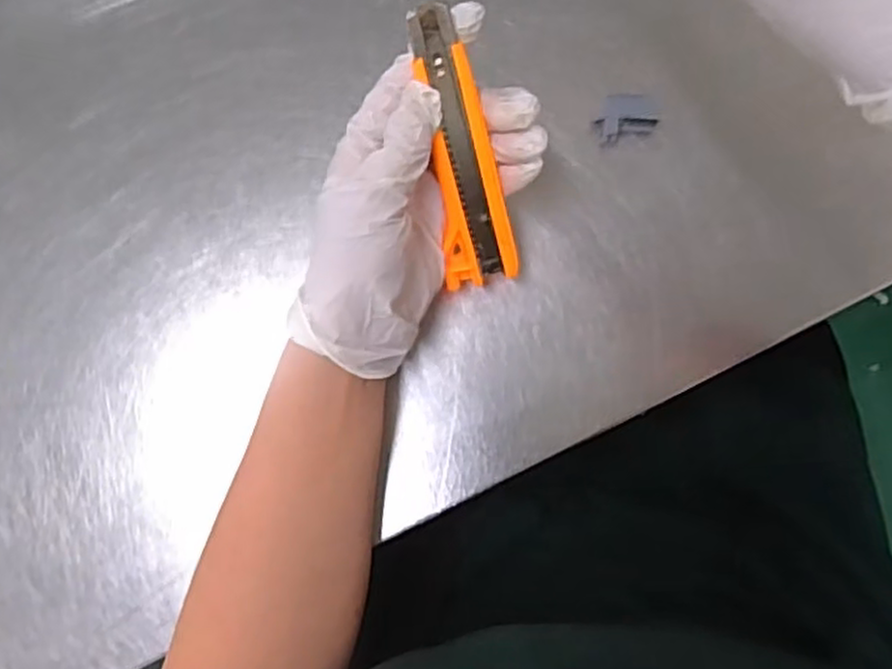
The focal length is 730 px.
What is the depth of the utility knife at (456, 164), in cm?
34.8
